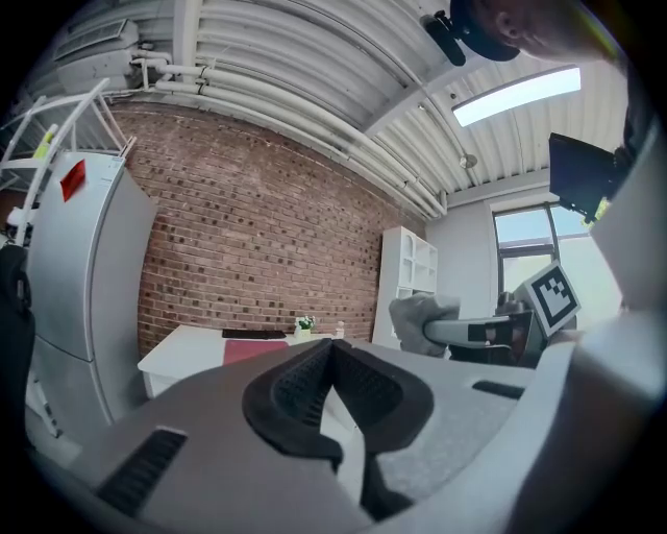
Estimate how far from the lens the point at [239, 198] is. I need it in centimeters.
106.0 cm

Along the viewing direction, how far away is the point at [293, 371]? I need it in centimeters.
6.1 cm

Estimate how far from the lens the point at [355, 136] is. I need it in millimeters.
1195 mm

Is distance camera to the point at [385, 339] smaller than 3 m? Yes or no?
yes

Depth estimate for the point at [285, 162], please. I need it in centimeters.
127.2 cm

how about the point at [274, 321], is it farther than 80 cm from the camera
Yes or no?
yes

